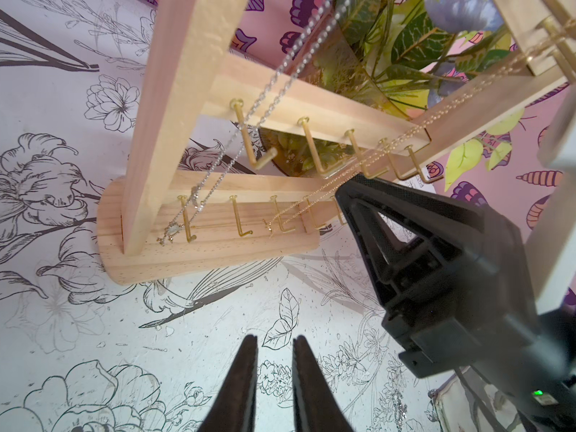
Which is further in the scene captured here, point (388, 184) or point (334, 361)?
point (334, 361)

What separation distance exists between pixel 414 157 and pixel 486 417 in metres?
0.501

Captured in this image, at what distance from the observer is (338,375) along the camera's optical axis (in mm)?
297

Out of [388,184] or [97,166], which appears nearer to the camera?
[388,184]

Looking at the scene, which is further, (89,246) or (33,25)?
(33,25)

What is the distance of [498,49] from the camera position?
0.623 feet

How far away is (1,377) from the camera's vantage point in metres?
0.144

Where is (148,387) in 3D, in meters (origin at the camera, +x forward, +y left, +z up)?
(0.187, 0.109, -0.126)

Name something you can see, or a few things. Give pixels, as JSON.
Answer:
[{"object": "silver chain", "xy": [168, 235]}]

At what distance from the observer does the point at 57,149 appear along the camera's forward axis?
20.0 cm

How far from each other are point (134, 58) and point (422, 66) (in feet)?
1.027

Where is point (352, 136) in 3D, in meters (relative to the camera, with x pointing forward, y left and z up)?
(0.152, -0.040, 0.046)

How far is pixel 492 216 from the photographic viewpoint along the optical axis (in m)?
0.158

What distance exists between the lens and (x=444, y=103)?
201 millimetres

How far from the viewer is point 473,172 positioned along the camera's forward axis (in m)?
0.670

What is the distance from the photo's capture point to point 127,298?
0.644 ft

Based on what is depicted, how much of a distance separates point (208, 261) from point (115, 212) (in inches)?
3.47

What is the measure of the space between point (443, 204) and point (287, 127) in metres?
0.107
